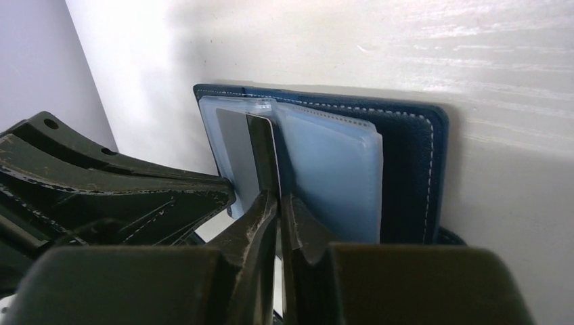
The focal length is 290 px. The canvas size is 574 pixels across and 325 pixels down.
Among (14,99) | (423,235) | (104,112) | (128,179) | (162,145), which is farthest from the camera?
(104,112)

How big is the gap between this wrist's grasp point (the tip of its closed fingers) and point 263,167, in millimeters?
18

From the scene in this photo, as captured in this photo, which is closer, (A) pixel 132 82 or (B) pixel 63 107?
(A) pixel 132 82

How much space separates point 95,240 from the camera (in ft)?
0.530

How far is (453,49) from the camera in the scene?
79 mm

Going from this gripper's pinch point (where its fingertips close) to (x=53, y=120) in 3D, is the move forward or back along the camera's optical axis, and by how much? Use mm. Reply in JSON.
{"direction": "forward", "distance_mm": 21}

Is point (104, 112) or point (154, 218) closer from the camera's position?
point (154, 218)

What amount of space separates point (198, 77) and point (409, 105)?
15.5 cm

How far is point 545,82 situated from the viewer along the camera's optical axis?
0.067 meters

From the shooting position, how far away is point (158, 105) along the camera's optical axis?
294 mm

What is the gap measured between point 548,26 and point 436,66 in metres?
0.025

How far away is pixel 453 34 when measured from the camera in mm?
78

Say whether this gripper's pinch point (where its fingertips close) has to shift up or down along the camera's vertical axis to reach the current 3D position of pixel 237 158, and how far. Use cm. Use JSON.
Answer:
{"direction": "up", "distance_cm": 2.0}

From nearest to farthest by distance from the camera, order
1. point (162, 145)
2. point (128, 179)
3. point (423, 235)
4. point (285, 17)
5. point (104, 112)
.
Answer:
point (423, 235) → point (285, 17) → point (128, 179) → point (162, 145) → point (104, 112)

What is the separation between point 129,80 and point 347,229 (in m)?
0.332

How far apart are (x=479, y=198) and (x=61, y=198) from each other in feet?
0.599

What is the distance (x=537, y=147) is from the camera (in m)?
0.073

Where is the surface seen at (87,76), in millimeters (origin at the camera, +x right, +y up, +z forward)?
(-370, 159, 543)

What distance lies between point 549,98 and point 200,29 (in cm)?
17.1

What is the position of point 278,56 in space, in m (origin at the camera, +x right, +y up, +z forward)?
(-0.003, 0.048, 0.133)

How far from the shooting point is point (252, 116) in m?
0.145

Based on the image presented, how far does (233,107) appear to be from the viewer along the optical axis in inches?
6.33

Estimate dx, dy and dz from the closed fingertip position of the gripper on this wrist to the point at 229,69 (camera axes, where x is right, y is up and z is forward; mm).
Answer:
(-30, 72, 20)

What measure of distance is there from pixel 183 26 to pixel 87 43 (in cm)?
38.6

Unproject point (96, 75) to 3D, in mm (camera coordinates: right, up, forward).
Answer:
(-329, 150, 506)

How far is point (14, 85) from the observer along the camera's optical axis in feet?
1.598

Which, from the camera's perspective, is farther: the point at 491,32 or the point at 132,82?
the point at 132,82
